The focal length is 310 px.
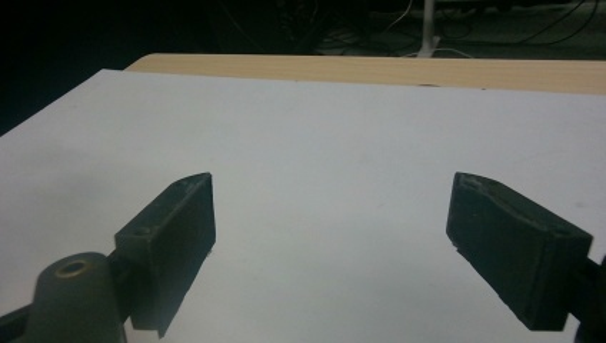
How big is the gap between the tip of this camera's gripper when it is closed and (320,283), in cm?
10.6

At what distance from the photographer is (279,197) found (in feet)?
0.831

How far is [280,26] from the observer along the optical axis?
1521mm

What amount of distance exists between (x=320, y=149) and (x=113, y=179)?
21.7cm

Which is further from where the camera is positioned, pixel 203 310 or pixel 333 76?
pixel 333 76

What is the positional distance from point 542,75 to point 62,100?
65.1cm

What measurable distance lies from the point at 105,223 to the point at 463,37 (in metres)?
1.747

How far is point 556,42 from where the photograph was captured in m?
1.343

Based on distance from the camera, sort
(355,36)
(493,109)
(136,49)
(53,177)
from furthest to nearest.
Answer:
(355,36) > (136,49) > (53,177) > (493,109)

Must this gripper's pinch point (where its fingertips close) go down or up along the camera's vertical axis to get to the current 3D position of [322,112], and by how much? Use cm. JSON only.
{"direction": "up", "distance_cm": 6.7}

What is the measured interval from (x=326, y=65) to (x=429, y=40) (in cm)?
124.5

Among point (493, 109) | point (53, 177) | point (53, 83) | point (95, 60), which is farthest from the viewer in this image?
point (95, 60)

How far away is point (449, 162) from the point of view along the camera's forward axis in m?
0.239

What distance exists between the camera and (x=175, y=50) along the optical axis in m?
1.436

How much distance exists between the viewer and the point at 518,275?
0.235 ft

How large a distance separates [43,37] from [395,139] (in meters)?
1.242

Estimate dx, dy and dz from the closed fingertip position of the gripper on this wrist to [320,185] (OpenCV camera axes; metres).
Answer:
(0.006, 0.005, 0.140)

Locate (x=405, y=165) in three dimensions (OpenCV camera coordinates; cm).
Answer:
(8.2, -0.4, 24.7)

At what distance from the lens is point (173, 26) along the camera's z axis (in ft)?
4.648

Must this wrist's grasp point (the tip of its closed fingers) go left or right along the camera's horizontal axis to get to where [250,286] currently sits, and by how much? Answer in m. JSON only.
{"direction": "left", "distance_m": 0.043}

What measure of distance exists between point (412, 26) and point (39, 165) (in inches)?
65.44

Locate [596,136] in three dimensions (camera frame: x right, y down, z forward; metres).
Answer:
(0.215, -0.025, 0.225)

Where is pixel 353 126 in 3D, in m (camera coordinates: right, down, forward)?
(0.048, -0.042, 0.293)

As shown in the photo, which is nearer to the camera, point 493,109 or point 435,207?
point 435,207

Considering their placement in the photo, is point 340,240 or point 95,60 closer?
point 340,240

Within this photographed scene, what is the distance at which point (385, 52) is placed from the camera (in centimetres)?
156.6

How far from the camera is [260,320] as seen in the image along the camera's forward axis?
18.8 cm
